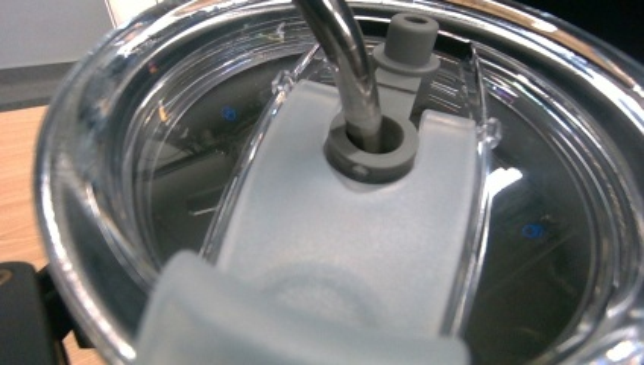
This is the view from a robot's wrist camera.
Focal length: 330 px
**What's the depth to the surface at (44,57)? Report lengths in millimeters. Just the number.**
1431

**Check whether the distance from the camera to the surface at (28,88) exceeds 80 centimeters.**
yes

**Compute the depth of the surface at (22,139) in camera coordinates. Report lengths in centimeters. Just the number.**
38.3

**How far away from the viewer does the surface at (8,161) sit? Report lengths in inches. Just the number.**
14.1

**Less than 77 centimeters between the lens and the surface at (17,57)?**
no

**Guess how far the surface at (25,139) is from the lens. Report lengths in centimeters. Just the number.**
38.4

